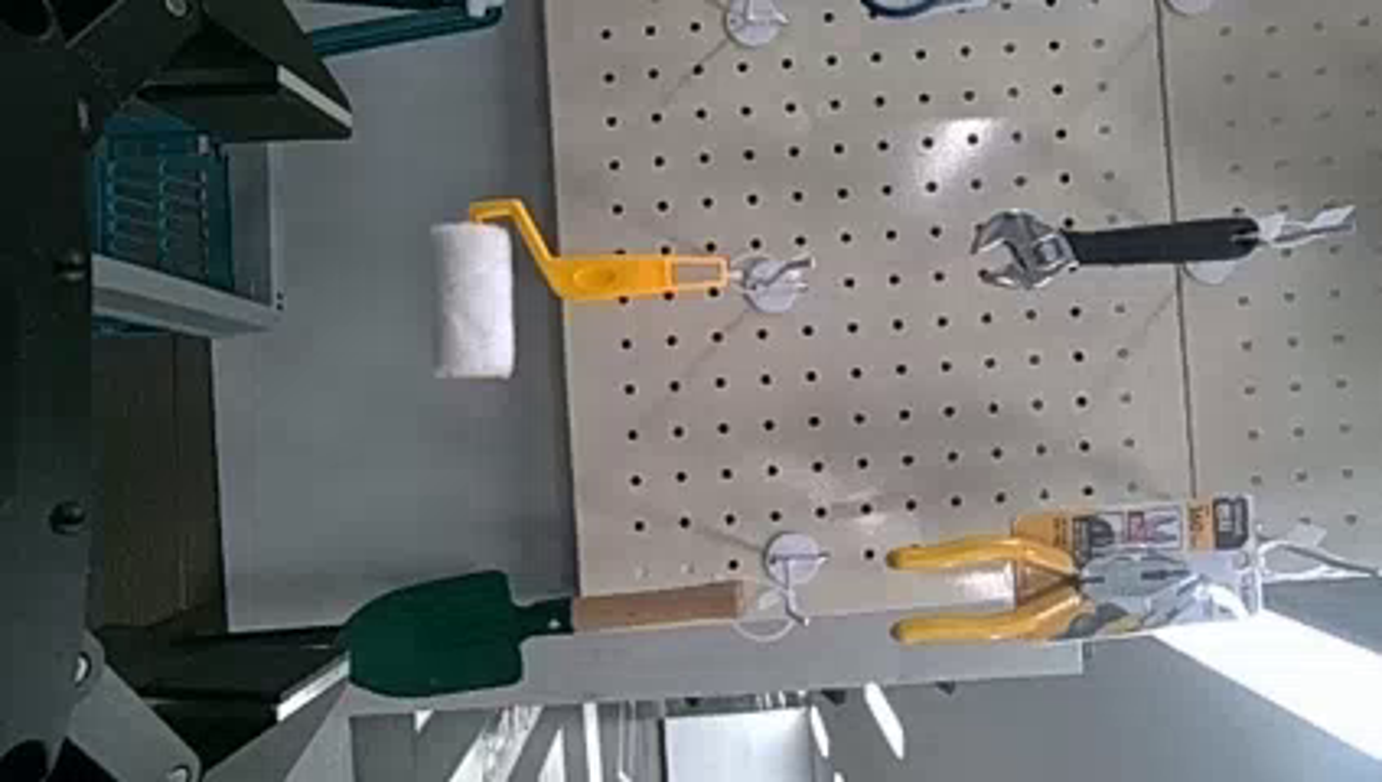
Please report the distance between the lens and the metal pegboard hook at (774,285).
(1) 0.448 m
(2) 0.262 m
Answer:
(1) 0.448 m
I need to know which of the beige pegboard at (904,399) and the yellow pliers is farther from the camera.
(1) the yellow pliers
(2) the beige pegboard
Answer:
(2) the beige pegboard
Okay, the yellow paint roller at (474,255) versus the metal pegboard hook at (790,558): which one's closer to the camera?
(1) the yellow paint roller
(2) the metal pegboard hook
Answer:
(1) the yellow paint roller
